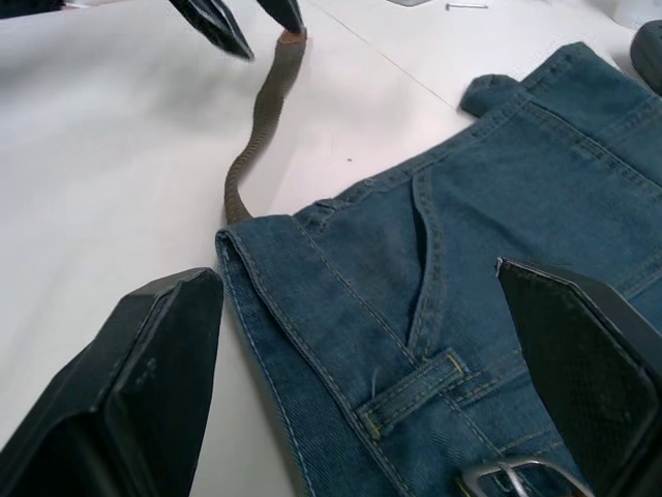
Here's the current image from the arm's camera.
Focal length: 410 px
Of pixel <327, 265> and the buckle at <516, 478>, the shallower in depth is the buckle at <516, 478>.
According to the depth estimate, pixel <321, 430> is 15.6 cm from the camera.
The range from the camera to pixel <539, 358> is 8.3 cm.
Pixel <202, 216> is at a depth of 23.9 cm.
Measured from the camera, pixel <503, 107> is 30.3 cm away.
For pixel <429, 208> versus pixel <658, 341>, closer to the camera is pixel <658, 341>.
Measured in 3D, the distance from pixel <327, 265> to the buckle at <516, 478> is 11.7 cm.
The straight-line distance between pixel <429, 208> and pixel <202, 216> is 13.4 cm.
